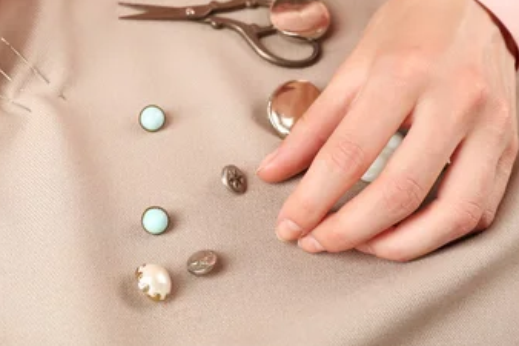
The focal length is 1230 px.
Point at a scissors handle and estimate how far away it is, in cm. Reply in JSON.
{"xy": [260, 46], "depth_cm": 52.8}
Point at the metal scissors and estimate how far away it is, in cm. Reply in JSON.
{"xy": [254, 29], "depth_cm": 53.2}
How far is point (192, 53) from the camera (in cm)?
52.6
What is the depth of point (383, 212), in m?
0.459
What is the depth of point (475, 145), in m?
0.472
